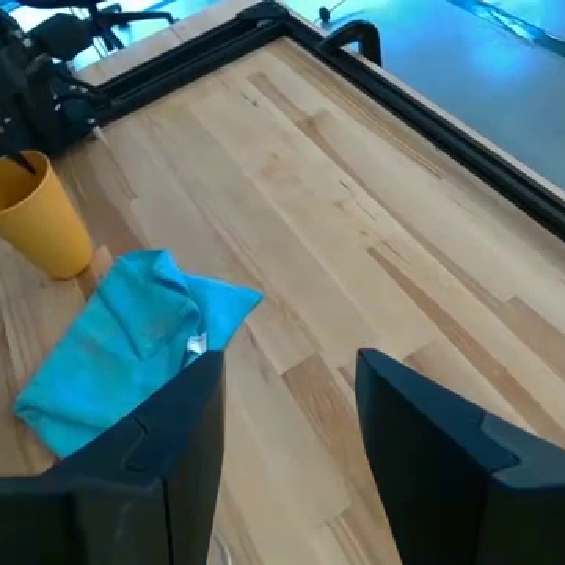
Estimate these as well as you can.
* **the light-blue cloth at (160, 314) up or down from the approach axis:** down
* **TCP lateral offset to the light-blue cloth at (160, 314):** left: 9.3 centimeters
